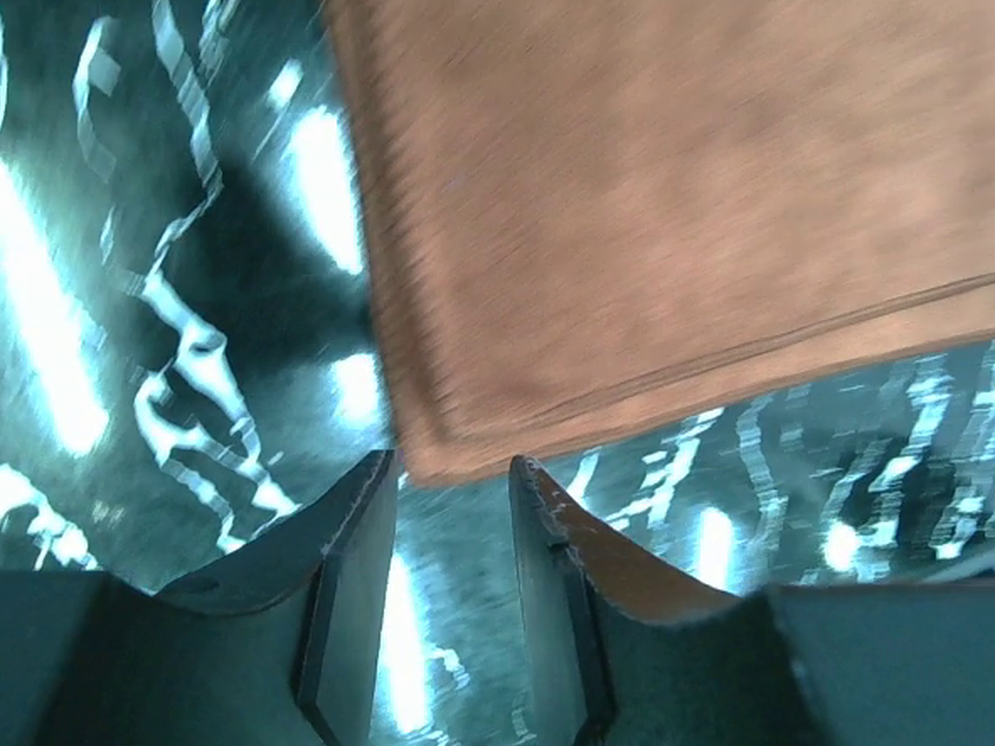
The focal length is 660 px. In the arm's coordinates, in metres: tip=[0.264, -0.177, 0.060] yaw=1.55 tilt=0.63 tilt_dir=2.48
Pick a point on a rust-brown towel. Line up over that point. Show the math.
Rust-brown towel: pixel (662, 197)
Going straight down, the gripper lands at: (386, 396)
Gap right in the image: about 0.083 m
Gap up in the image: about 0.055 m
Image right, in the arm's axes = (cos(yaw), sin(yaw)) = (cos(1.55), sin(1.55)) = (0.021, 1.000)
Image up, in the arm's axes = (-sin(yaw), cos(yaw)) = (-1.000, 0.021)
Move = gap right * image right + gap up * image up = 0.083 * (0.021, 1.000) + 0.055 * (-1.000, 0.021) = (-0.053, 0.084) m
Target = tip + move = (0.264, -0.177) + (-0.053, 0.084) = (0.211, -0.093) m
Distance to move = sqrt((-0.053)^2 + 0.084^2) = 0.099 m
Lined up before moving (within 0.02 m)? 0.099 >= 0.02, so no
